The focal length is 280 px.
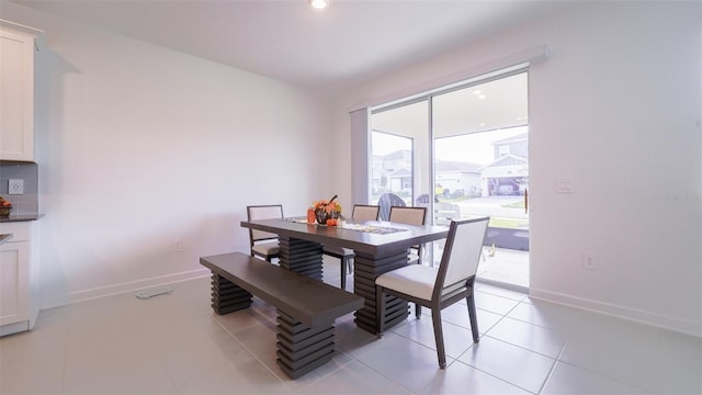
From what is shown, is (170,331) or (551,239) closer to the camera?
(170,331)

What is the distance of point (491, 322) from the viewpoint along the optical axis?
222 cm

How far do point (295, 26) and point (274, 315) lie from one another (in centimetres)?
268

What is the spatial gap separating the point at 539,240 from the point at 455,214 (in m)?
1.13

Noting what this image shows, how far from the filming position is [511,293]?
2836mm

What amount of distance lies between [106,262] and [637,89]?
4970 mm

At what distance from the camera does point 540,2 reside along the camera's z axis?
7.88ft

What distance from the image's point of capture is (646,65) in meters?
2.18

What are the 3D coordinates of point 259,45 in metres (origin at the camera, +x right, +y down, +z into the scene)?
(-1.01, -1.68, 3.10)

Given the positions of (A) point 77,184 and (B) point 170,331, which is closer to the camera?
(B) point 170,331

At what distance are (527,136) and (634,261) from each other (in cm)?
139

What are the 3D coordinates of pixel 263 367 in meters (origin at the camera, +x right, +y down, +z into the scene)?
(-0.52, 1.00, 1.65)

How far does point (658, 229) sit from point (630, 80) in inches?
47.0

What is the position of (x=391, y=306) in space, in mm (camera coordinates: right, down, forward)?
(307, 836, 2143)

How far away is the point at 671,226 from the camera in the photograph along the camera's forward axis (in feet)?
6.90

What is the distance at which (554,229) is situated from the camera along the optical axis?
2.62 m

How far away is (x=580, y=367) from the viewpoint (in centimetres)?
164

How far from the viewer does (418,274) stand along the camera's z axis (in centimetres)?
189

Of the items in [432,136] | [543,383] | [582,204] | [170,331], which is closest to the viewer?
[543,383]

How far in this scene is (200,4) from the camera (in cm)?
240

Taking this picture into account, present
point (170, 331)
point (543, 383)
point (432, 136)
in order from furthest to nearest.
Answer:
1. point (432, 136)
2. point (170, 331)
3. point (543, 383)

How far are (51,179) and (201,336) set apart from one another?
2072 mm

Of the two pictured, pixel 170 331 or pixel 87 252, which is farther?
pixel 87 252
